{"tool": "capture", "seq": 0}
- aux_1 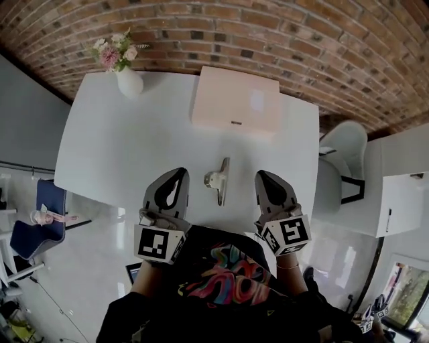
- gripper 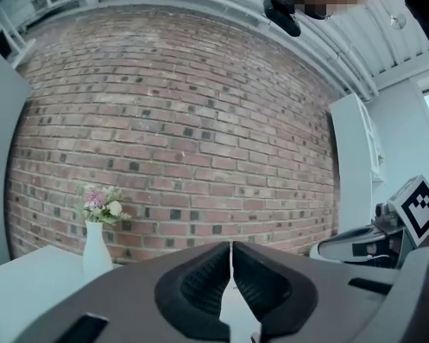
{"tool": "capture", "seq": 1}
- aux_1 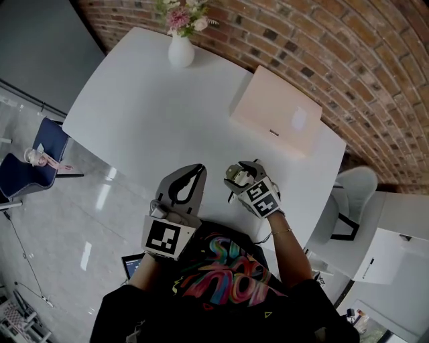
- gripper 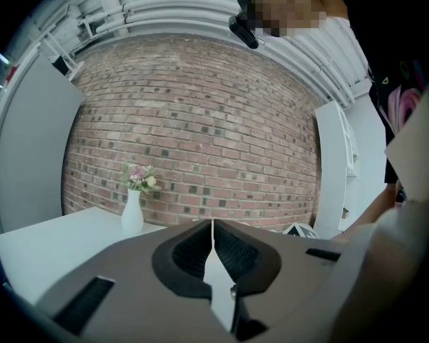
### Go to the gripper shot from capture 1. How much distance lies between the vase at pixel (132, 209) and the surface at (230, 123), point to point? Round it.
about 73 cm

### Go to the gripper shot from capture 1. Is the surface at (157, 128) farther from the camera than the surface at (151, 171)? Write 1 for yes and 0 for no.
1

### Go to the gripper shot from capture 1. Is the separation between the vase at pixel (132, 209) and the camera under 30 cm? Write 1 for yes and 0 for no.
0

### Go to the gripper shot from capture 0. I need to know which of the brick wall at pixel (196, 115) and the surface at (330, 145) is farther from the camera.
the surface at (330, 145)

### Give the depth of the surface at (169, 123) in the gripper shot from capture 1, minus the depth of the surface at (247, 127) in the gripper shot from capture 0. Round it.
-11 cm

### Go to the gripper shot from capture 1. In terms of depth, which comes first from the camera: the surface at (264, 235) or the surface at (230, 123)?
the surface at (264, 235)

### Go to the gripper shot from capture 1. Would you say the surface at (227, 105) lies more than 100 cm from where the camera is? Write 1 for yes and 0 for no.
0

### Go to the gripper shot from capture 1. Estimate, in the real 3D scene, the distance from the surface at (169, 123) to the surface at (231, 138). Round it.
about 40 cm

